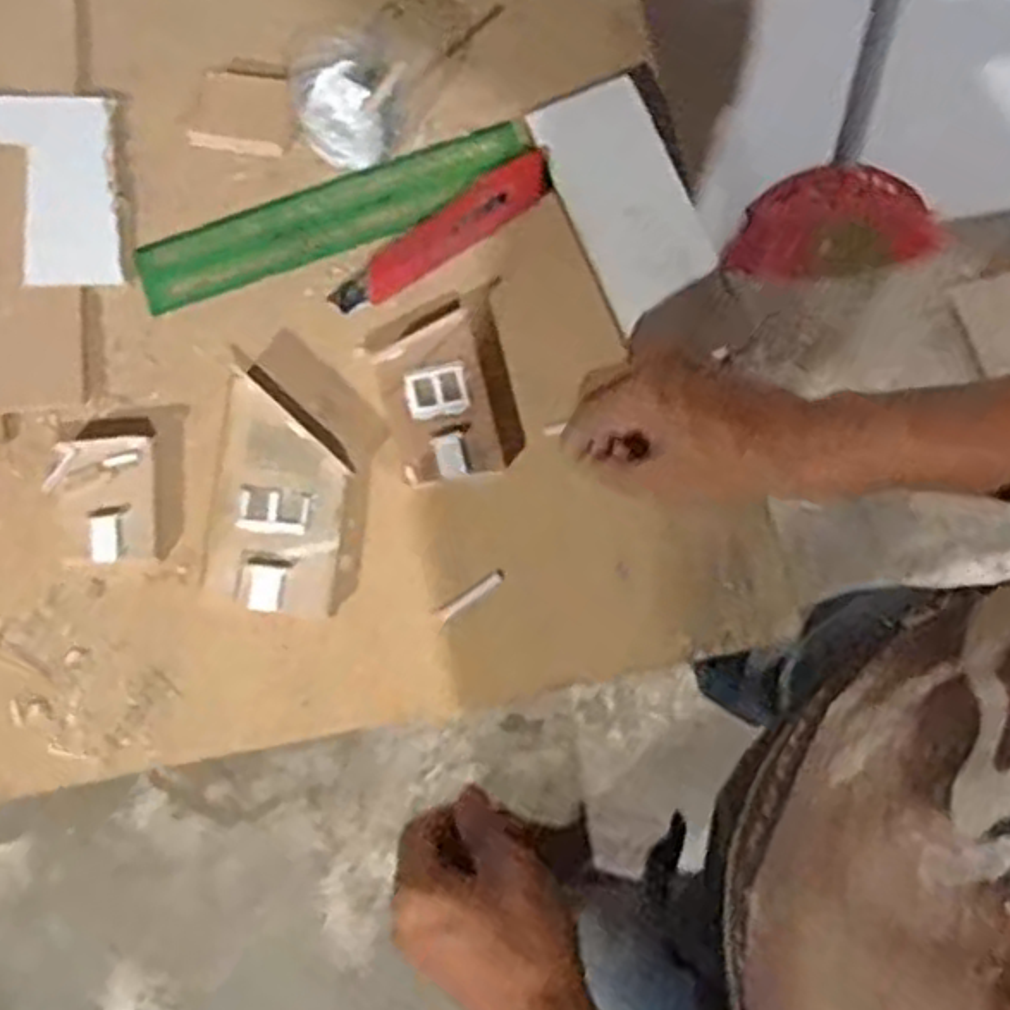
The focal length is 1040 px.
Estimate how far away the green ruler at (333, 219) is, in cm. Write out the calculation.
Edge pixels: (137, 276), (532, 143)
True span parallel to the image plane ~ 26.7 cm
Span in the image = sqrt((532 - 137)**2 + (276 - 143)**2) = 417 px
Depth = focal length * true span / span in the image = 1040 * 26.7 / 417 = 66.6 cm
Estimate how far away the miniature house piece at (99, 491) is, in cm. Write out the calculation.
Edge pixels: (102, 420), (102, 565)
True span parallel to the image plane ~ 8.7 cm
Span in the image = 565 - 420 = 145 px
Depth = focal length * true span / span in the image = 1040 * 8.7 / 145 = 62.4 cm
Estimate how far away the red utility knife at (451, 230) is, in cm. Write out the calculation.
Edge pixels: (339, 310), (547, 163)
True span parallel to the image plane ~ 16.1 cm
Span in the image = sqrt((547 - 339)**2 + (310 - 163)**2) = 255 px
Depth = focal length * true span / span in the image = 1040 * 16.1 / 255 = 65.7 cm
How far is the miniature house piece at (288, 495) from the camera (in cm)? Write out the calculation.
Edge pixels: (290, 399), (260, 614)
True span parallel to the image plane ~ 13.0 cm
Span in the image = sqrt((290 - 260)**2 + (614 - 399)**2) = 217 px
Depth = focal length * true span / span in the image = 1040 * 13.0 / 217 = 62.3 cm
